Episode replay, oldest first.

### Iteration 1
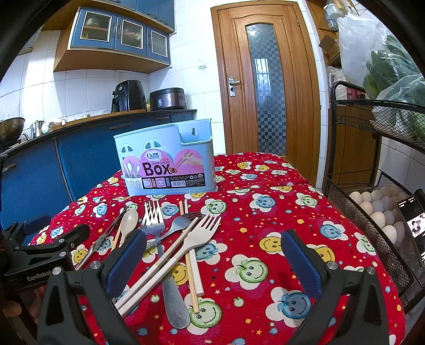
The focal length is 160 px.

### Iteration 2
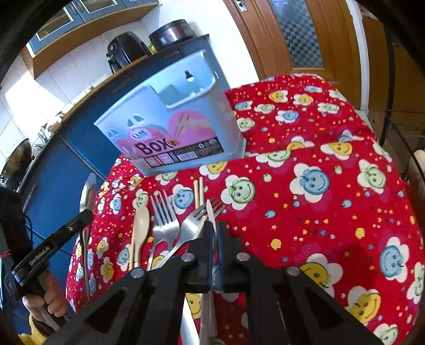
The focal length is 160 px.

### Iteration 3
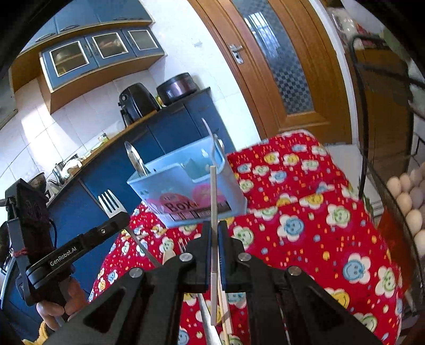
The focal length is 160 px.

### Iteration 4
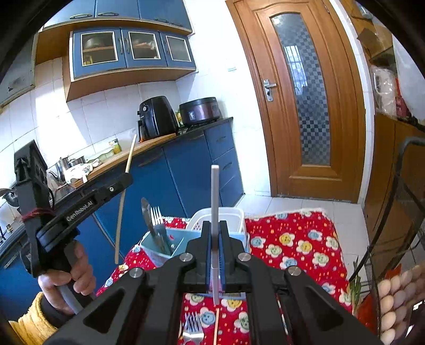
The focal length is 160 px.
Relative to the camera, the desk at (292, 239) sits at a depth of 13.7 inches.
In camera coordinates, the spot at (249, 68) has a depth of 40.8 inches.
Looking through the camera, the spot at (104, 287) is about 12.1 inches away.
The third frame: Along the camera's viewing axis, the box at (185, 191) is 10.1 inches out.
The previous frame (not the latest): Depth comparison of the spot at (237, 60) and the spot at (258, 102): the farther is the spot at (258, 102).
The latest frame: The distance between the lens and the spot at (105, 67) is 23.8 inches.
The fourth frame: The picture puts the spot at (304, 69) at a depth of 32.4 inches.
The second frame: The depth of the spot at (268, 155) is 6.7 inches.
